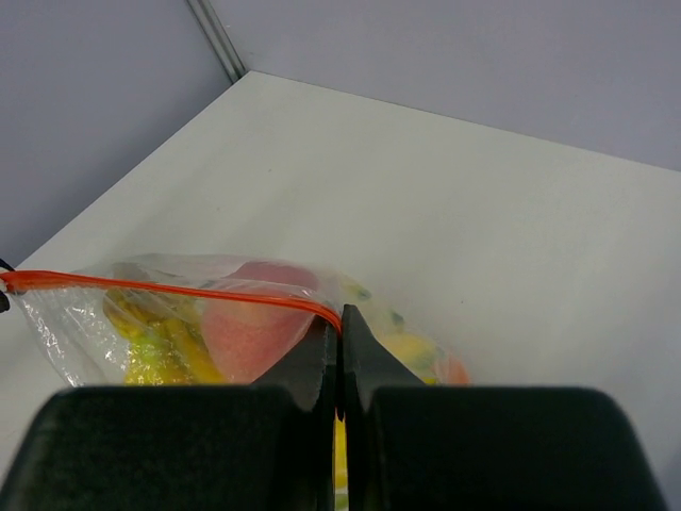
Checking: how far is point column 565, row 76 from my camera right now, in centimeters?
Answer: 41.6 cm
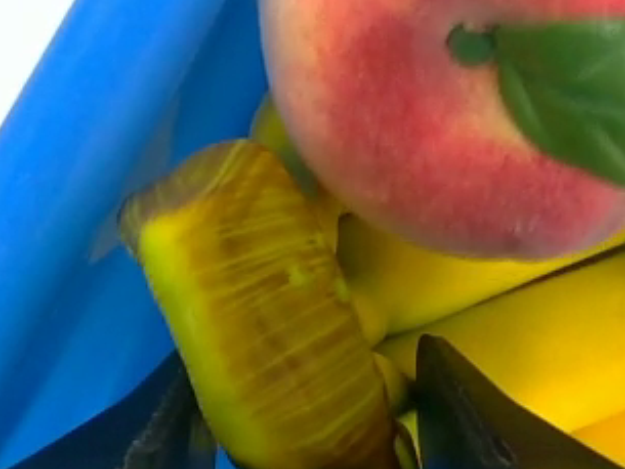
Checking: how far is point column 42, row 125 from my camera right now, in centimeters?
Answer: 10.7 cm
